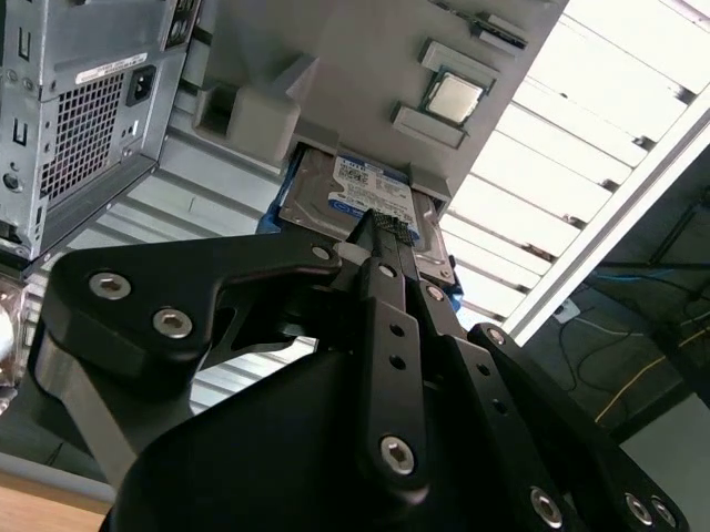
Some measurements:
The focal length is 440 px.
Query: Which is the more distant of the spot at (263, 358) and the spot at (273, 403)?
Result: spot at (263, 358)
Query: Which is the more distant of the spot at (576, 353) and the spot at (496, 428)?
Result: spot at (576, 353)
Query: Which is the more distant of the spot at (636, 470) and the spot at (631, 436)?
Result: spot at (631, 436)
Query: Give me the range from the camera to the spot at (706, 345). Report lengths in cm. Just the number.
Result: 140.9
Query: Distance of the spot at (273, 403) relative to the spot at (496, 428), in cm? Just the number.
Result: 3.9
